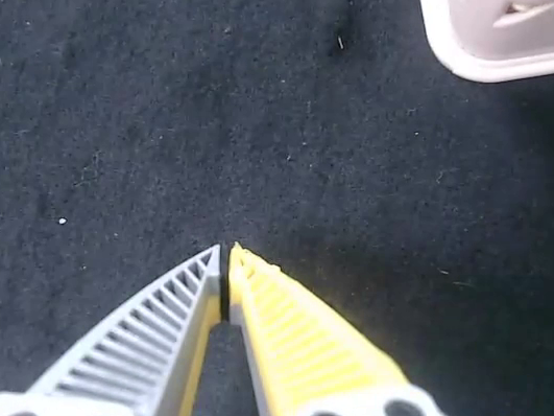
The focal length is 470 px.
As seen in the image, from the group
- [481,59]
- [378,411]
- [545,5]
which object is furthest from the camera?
[481,59]

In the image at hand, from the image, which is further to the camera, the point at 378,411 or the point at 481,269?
the point at 481,269

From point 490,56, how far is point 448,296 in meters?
0.073

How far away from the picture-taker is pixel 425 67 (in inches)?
6.11

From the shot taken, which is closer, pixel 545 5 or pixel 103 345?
pixel 103 345

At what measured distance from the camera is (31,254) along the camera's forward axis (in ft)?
0.526

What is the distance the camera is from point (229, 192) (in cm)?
15.6

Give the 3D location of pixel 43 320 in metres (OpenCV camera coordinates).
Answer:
(-0.078, 0.037, 0.156)

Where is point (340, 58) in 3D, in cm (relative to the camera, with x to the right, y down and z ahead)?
(2.1, -5.0, 15.9)

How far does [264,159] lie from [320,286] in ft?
0.146

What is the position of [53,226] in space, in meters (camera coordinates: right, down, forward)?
(-0.077, 0.006, 0.161)

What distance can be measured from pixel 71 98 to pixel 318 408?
0.142 m

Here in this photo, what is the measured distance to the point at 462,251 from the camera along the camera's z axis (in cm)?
14.5

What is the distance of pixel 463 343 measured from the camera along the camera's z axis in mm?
141

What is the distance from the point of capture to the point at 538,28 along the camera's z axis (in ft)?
0.429

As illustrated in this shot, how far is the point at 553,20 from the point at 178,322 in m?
0.121

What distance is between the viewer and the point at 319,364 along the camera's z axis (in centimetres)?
9.1

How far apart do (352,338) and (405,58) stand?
100 mm

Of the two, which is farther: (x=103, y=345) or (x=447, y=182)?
(x=447, y=182)

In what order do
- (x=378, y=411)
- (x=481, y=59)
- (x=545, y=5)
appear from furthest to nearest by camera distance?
1. (x=481, y=59)
2. (x=545, y=5)
3. (x=378, y=411)

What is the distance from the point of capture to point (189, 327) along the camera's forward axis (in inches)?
3.92

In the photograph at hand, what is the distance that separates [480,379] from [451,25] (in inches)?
4.09

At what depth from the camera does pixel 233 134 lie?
0.159 meters
